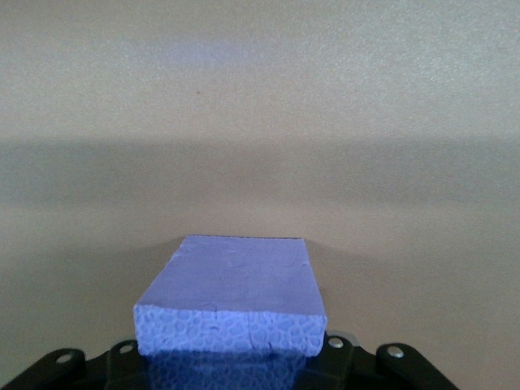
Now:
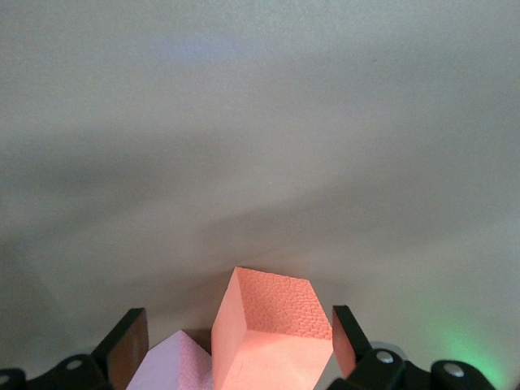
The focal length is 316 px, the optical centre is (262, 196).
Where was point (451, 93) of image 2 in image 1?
out of view
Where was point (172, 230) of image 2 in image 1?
out of view
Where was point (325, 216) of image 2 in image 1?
out of view
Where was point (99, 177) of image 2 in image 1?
out of view
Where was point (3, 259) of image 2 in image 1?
[461, 330]
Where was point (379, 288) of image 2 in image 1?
out of view
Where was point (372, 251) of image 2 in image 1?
out of view
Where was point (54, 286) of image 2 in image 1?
[479, 371]
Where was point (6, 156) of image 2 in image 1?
out of view
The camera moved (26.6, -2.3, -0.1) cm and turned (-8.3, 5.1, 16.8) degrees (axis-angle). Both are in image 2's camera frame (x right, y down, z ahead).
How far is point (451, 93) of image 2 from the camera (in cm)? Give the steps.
In image 1: out of view, so can't triangulate
Depth by eye ≈ 20.0 cm
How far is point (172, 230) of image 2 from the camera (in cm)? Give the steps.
In image 1: out of view, so can't triangulate
Depth by eye ≈ 20.4 cm
